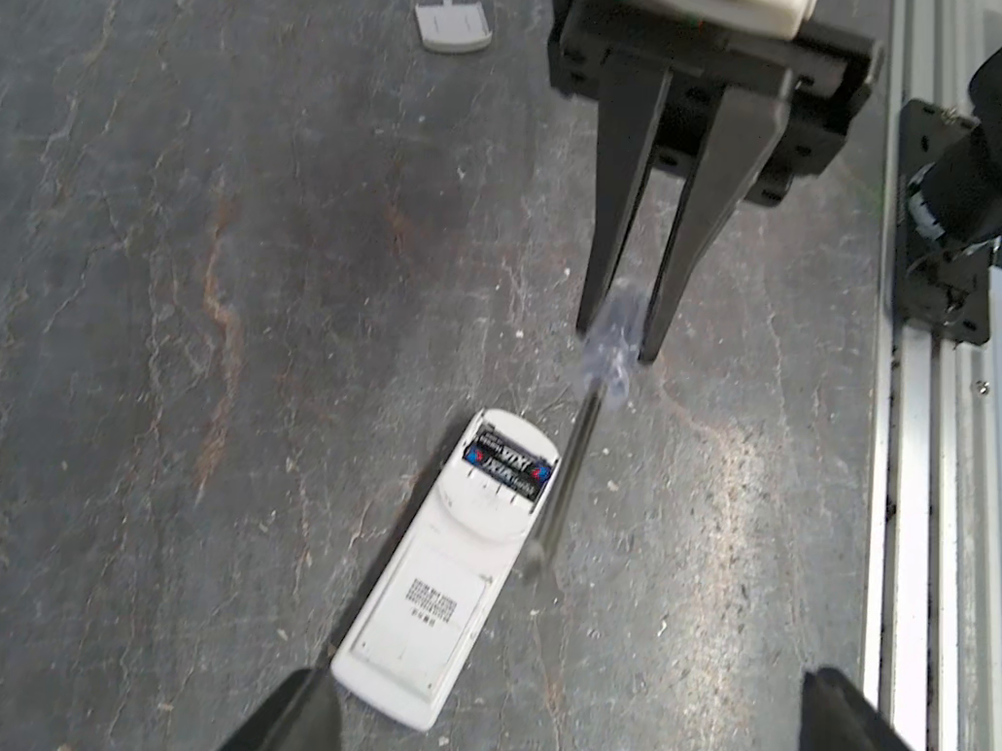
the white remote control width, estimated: 5.4 centimeters
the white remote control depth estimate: 30.8 centimeters
